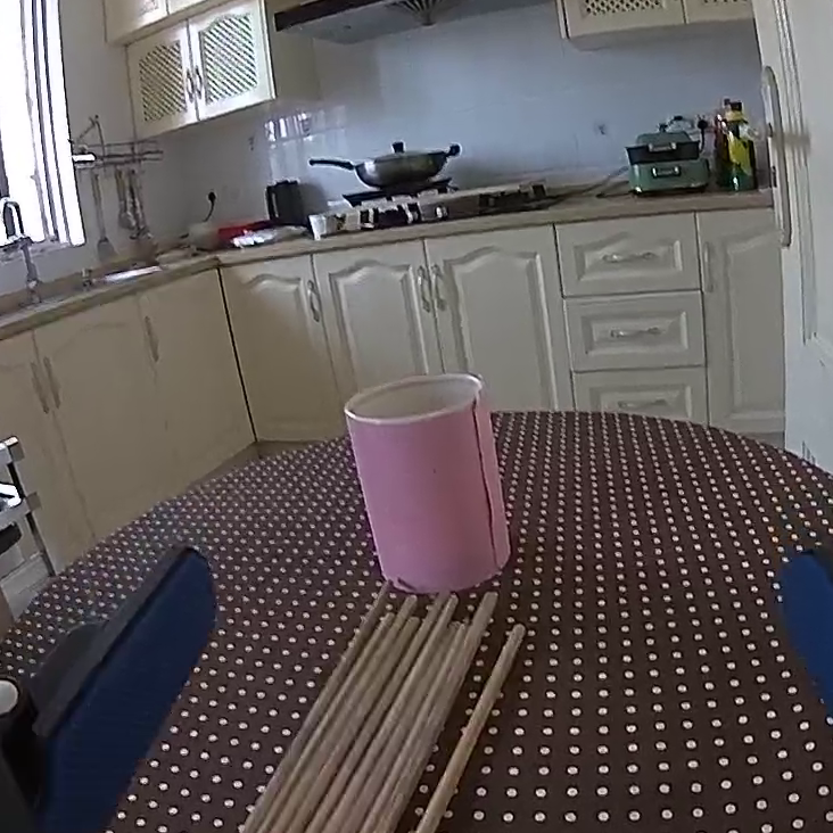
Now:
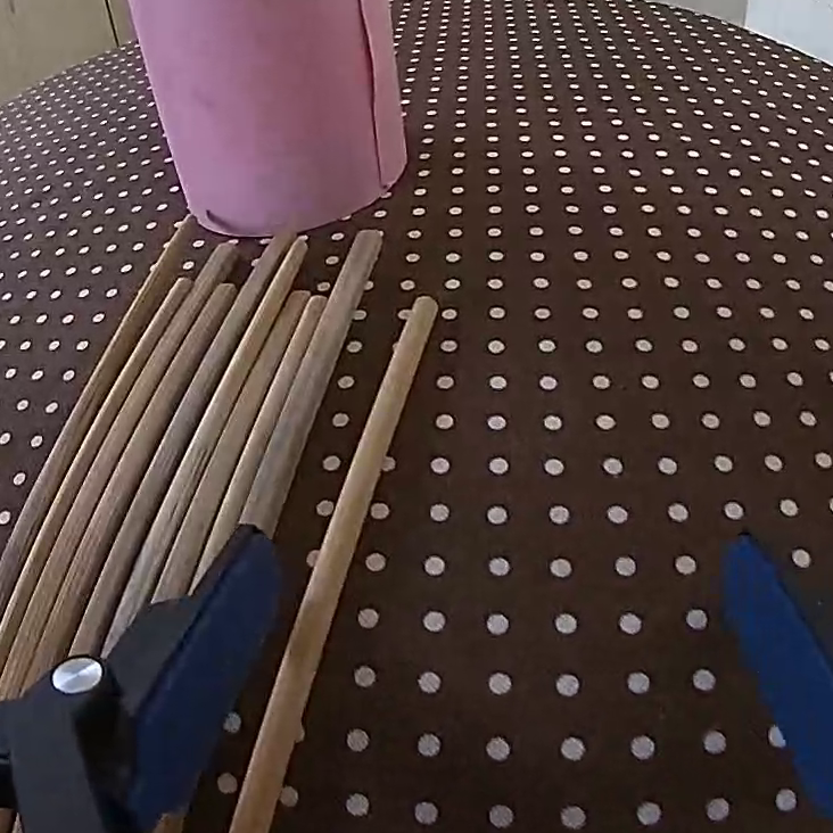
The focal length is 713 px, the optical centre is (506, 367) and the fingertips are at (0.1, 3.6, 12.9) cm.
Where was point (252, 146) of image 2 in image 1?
[425, 545]
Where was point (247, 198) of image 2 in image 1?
[422, 573]
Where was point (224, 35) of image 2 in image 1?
[411, 489]
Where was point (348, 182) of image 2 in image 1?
[478, 566]
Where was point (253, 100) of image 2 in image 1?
[426, 522]
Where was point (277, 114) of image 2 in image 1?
[439, 530]
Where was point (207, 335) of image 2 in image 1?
[402, 648]
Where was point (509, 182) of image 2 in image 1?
[572, 568]
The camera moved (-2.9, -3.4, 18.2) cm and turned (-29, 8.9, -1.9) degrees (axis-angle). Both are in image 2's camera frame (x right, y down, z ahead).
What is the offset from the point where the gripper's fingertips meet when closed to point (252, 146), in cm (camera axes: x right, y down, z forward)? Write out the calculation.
Same point in image 1: (425, 545)
Lens distortion: too large to triangulate
Depth by eye ≈ 20.8 cm
Right of the camera ≈ -8.1 cm
Down from the camera ≈ -7.0 cm
Offset = (right, down, depth) - fingertips = (-8.1, -7.0, 20.8) - (0.1, 3.6, 12.9) = (-8.2, -10.6, 7.9) cm
Between the fingers? no
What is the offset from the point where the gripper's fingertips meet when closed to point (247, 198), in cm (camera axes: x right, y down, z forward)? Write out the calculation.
Same point in image 1: (422, 573)
Lens distortion: too large to triangulate
Depth by eye ≈ 22.2 cm
Right of the camera ≈ -8.6 cm
Down from the camera ≈ -5.6 cm
Offset = (right, down, depth) - fingertips = (-8.6, -5.6, 22.2) - (0.1, 3.6, 12.9) = (-8.7, -9.2, 9.3) cm
Between the fingers? no
